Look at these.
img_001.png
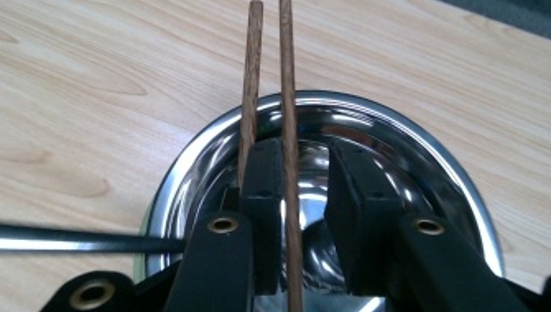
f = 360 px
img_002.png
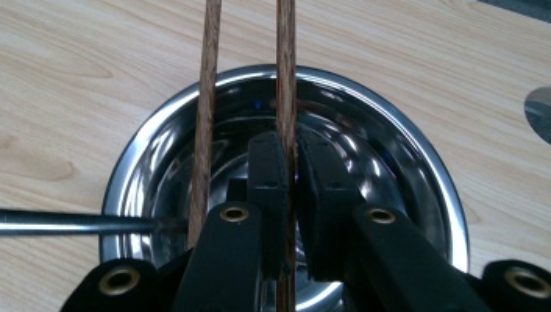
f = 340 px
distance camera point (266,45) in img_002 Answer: Estimated at 22.7 centimeters.
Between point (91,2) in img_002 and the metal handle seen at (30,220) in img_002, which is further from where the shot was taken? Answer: Point (91,2) in img_002, by depth.
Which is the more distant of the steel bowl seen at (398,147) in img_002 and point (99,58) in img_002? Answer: That's point (99,58) in img_002.
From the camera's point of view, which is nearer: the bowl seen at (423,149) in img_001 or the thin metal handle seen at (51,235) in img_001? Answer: Should be the thin metal handle.
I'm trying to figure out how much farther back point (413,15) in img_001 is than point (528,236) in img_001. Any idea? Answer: Close to 7.3 centimeters.
